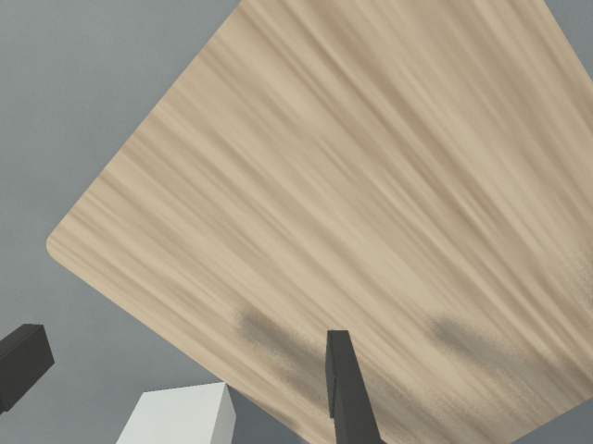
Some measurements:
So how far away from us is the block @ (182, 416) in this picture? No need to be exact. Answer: 17cm
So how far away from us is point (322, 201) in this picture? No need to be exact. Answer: 15cm
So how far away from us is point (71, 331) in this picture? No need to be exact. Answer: 17cm
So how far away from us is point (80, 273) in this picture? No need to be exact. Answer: 16cm
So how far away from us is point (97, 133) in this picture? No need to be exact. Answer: 14cm
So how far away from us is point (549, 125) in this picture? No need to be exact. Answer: 14cm
